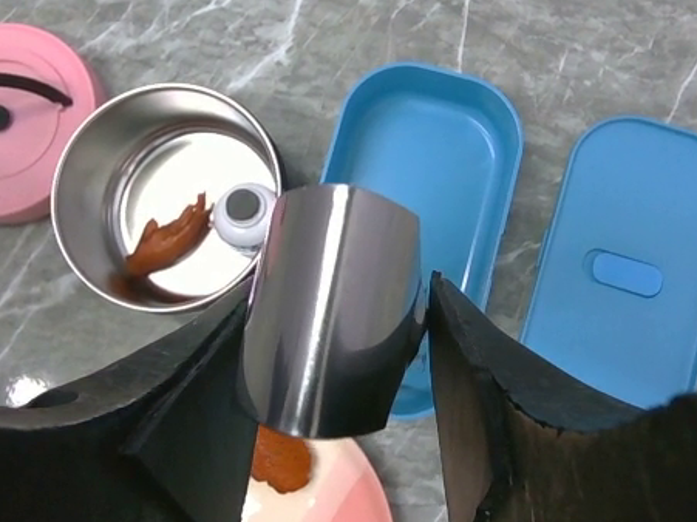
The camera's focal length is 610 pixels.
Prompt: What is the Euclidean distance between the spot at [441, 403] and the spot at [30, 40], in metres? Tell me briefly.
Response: roughly 0.362 m

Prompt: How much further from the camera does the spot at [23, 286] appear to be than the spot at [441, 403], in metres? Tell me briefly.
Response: About 0.250 m.

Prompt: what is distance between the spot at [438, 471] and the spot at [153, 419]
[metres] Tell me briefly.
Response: Straight line: 0.304 m.

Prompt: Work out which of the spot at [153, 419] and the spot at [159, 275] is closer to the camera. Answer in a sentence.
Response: The spot at [153, 419] is closest.

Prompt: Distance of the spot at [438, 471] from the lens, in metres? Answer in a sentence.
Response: That's 0.352 m.

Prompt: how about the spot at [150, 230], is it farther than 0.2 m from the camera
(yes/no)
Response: yes

